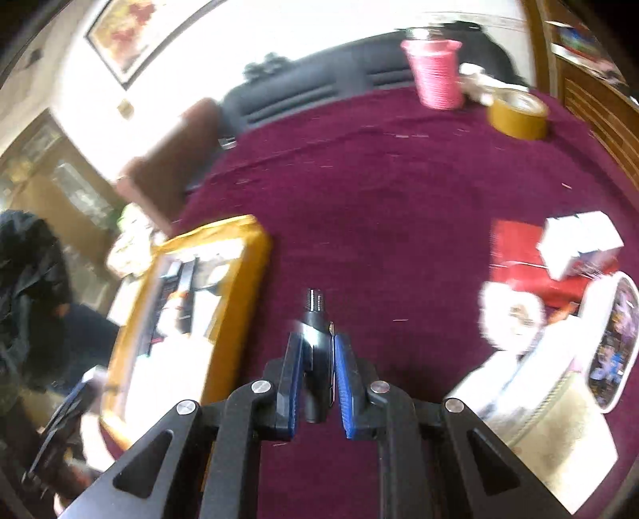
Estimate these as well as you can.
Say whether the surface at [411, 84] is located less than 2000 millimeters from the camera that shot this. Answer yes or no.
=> Yes.
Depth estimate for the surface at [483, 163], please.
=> 236 millimeters.
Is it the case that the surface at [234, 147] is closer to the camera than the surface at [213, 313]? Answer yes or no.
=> No.
